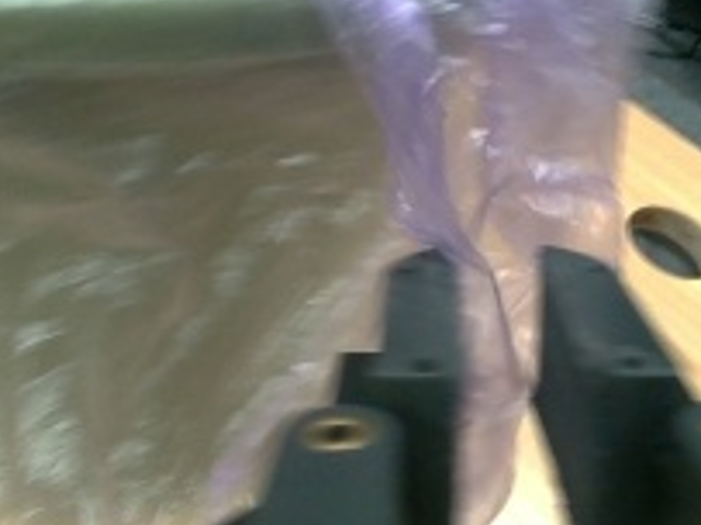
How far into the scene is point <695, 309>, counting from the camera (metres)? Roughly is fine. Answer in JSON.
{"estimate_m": 0.34}
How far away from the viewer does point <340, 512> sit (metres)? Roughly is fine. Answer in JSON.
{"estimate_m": 0.06}
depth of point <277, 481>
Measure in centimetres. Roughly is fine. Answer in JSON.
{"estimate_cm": 6}
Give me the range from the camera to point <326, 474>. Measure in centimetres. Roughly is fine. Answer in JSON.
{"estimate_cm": 6}
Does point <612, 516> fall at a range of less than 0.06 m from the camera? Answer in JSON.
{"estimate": false}
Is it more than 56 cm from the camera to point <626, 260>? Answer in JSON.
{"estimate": false}
